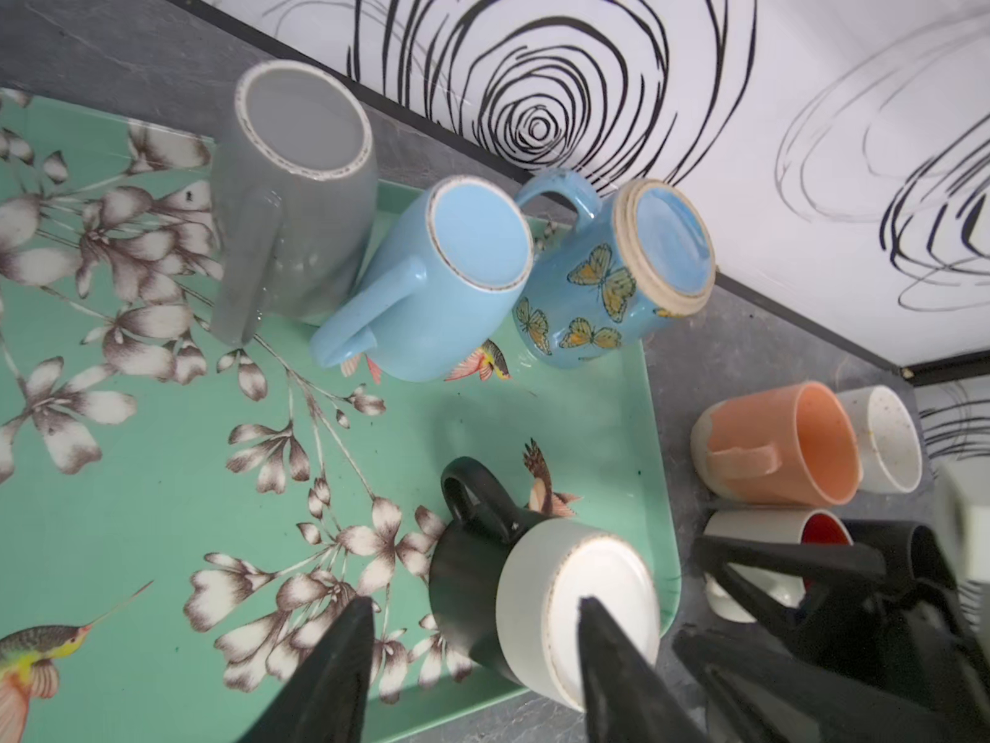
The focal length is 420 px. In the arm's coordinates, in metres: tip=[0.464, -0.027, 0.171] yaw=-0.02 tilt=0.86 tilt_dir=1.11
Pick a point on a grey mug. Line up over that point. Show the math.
Grey mug: at (297, 212)
Where the gripper would land: (341, 555)
Offset right in the image ≈ -0.046 m
Offset up in the image ≈ 0.134 m
Image right, in the arm's axes = (cos(yaw), sin(yaw)) = (cos(-0.02), sin(-0.02)) = (1.000, -0.020)
Image up, in the arm's axes = (-sin(yaw), cos(yaw)) = (0.020, 1.000)
Move = offset right × image right + offset up × image up = -0.046 × (1.000, -0.020) + 0.134 × (0.020, 1.000) = (-0.043, 0.135) m
Target = tip + move = (0.464, -0.027) + (-0.043, 0.135) = (0.421, 0.108) m
Length of the move = √((-0.043)² + 0.135²) = 0.142 m
Lined up already (within 0.02 m)? 0.142 ≥ 0.02, so no
